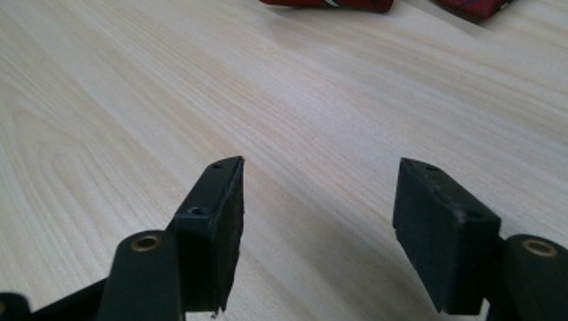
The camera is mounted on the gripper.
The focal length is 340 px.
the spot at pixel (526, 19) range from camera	144 mm
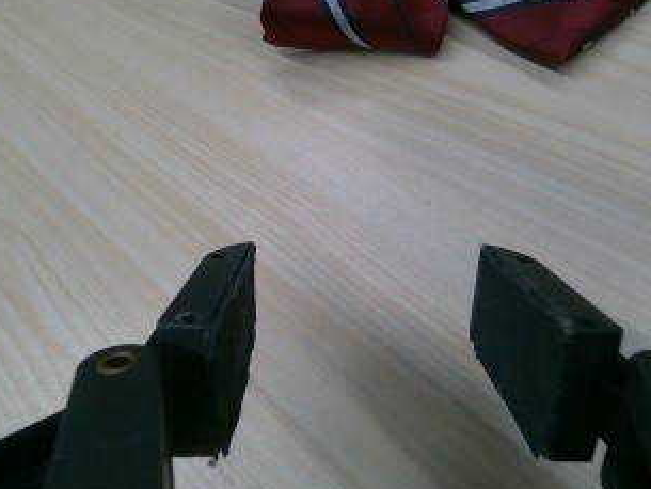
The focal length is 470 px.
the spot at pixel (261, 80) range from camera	184 mm
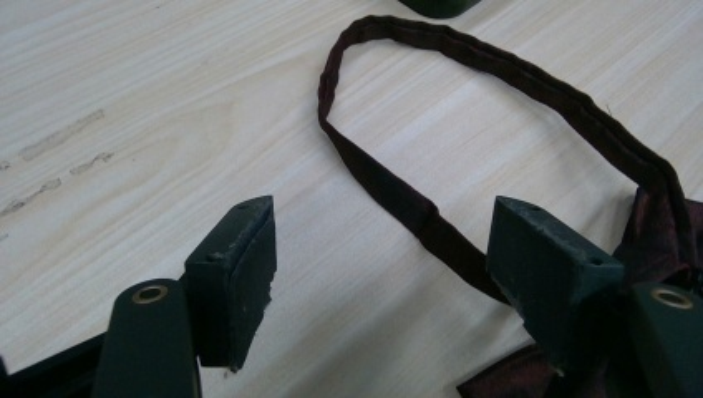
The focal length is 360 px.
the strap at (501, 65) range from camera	175 mm
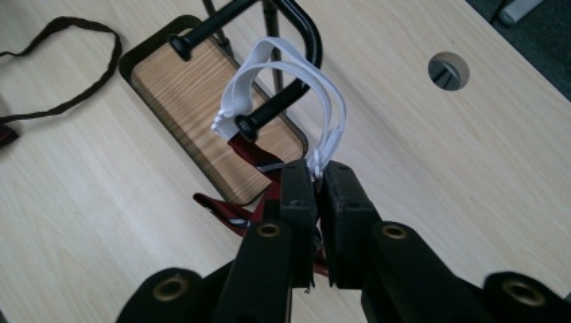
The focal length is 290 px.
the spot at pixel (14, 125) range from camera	309 mm
